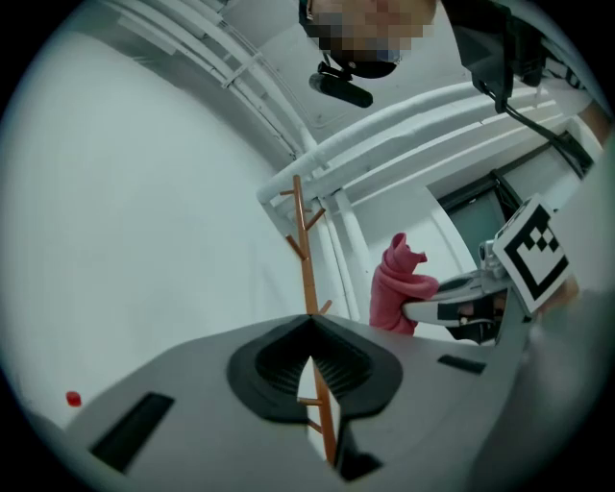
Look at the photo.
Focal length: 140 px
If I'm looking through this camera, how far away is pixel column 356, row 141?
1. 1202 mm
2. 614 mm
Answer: 2. 614 mm
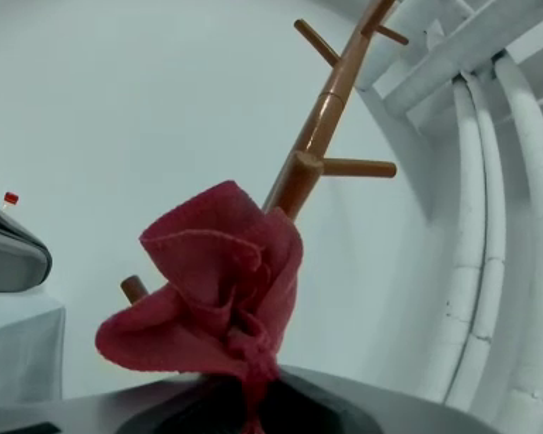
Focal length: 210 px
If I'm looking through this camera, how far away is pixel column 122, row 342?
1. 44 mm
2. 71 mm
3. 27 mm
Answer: 2. 71 mm
